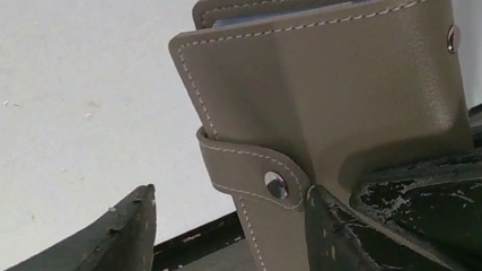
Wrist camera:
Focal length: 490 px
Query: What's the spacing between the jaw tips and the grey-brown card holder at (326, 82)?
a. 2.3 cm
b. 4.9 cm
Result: b. 4.9 cm
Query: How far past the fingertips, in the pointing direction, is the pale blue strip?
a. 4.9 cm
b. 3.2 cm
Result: b. 3.2 cm
